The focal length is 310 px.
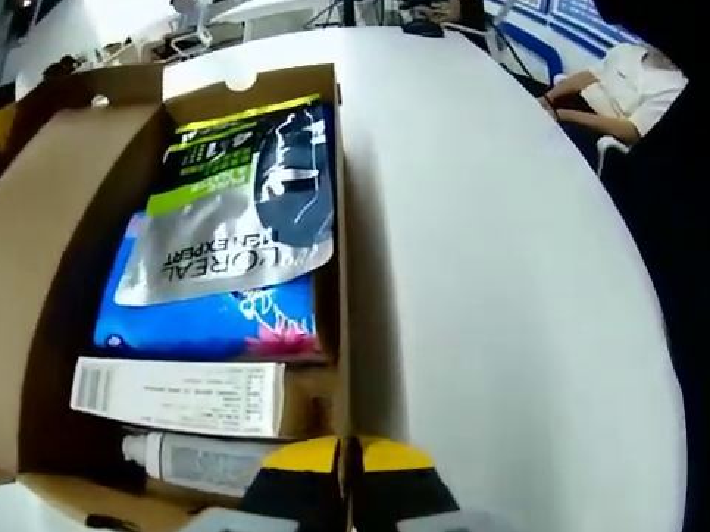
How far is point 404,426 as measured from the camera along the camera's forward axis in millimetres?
149

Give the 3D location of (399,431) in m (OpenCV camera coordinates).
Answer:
(0.025, 0.087, 0.148)

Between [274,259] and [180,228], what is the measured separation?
2.62 inches

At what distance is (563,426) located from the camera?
0.462 ft

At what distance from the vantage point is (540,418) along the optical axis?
0.15 meters

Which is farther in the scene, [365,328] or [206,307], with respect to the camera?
[365,328]

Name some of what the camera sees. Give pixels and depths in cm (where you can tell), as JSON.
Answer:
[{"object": "soft sachet", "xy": [238, 210], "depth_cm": 15.7}, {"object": "box wall", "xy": [337, 284]}]

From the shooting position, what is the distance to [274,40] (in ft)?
1.98

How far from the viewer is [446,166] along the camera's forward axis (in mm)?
270

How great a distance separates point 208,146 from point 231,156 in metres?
0.03

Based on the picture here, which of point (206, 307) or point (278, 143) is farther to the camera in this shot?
point (278, 143)

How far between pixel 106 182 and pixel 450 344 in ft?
0.83

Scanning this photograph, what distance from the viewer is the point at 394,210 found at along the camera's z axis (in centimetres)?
23.7

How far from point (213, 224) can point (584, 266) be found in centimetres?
27.2

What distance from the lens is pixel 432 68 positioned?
1.428 feet

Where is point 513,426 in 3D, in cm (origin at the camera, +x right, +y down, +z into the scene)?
(9.4, 8.9, 14.5)

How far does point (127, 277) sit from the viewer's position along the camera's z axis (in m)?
0.14

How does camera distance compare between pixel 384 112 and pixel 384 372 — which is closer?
pixel 384 372
